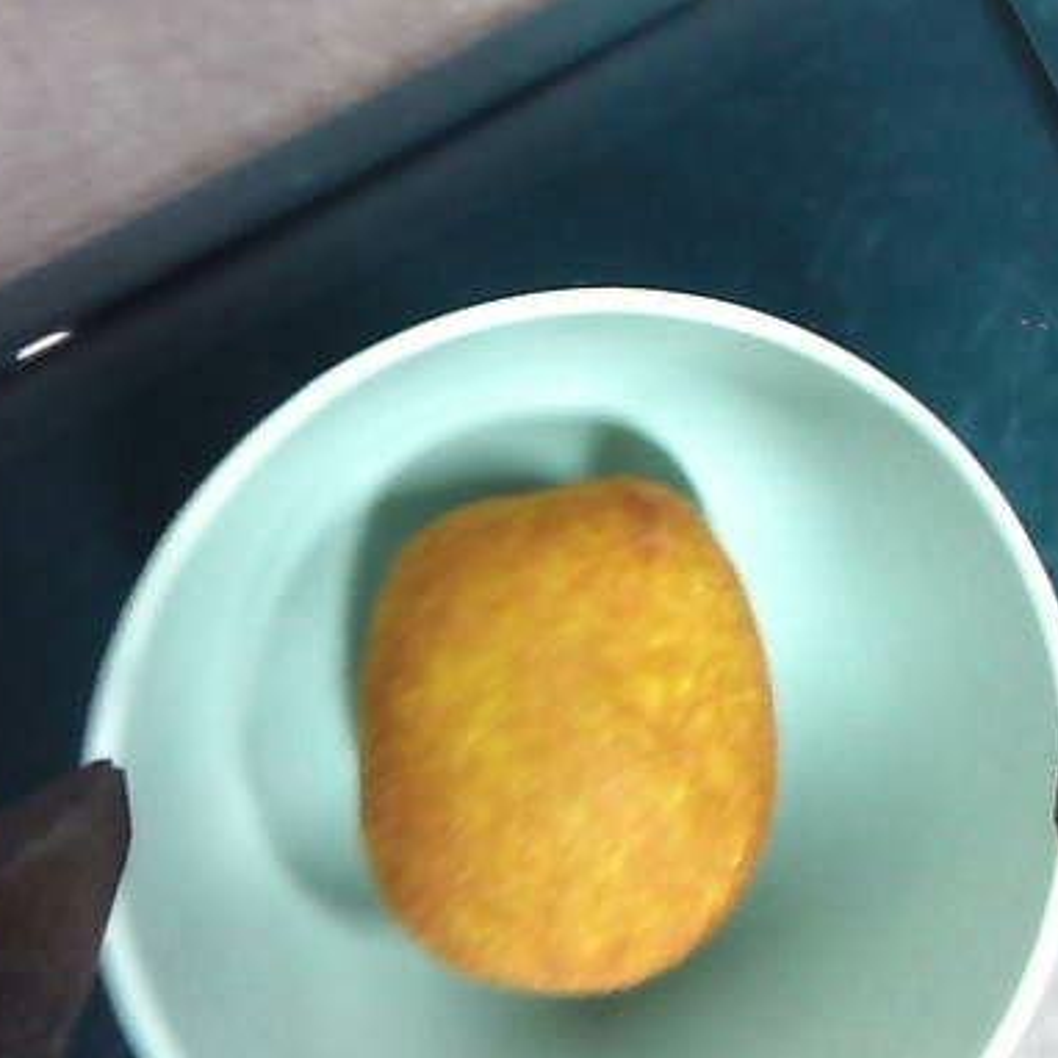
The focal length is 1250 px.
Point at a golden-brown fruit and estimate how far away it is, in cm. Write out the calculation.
Position in the image: (566, 735)
Edge pixels: (553, 488), (581, 992)
Span in the image = sqrt((581 - 553)**2 + (992 - 488)**2) = 505 px
True span ~ 6.7 cm
Distance from the camera = focal length * true span / span in the image = 1250 * 6.7 / 505 = 16.6 cm
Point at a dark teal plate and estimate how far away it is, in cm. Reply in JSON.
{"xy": [804, 184], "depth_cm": 21.7}
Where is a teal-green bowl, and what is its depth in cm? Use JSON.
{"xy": [882, 621], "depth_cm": 18.7}
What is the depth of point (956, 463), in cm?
16.7
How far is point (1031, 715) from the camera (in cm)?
17.0
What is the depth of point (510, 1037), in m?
0.188
